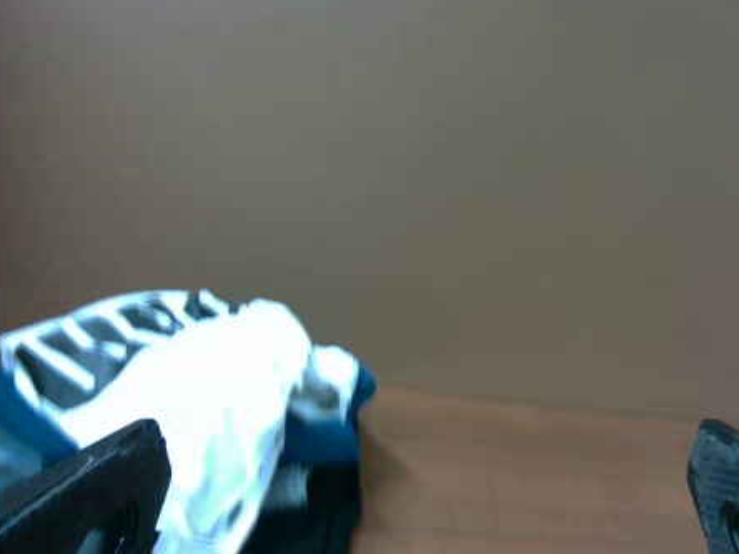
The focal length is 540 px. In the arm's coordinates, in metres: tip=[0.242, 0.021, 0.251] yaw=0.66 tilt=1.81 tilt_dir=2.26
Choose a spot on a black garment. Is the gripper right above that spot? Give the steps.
Black garment: at (312, 529)
Spot straight below the gripper: below the image
Error right in the image ≈ -0.060 m
Error up in the image ≈ 0.246 m
Image right, in the arm's axes = (cos(yaw), sin(yaw)) = (cos(0.66), sin(0.66)) = (0.790, 0.613)
Image up, in the arm's axes = (-sin(yaw), cos(yaw)) = (-0.613, 0.790)
Move = error right · image right + error up · image up = -0.060 · (0.790, 0.613) + 0.246 · (-0.613, 0.790) = (-0.198, 0.158) m
New position = tip + move = (0.242, 0.021) + (-0.198, 0.158) = (0.044, 0.179) m
Length of the move = √((-0.198)² + 0.158²) = 0.253 m
Lined up (within 0.02 m)? 0.253 ≥ 0.02, so no
